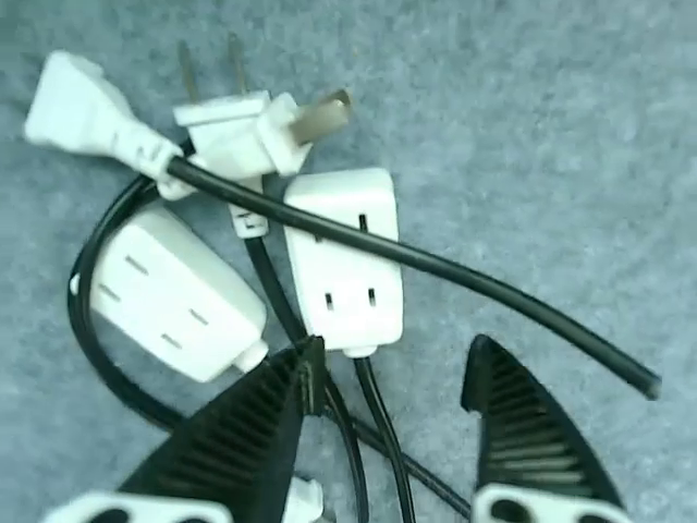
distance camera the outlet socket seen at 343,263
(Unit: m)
0.138 meters

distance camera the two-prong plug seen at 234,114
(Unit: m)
0.123 meters

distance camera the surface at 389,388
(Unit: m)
0.174 meters

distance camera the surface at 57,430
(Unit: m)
0.182 meters

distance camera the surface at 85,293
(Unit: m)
0.138 meters

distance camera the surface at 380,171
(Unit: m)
0.139 meters

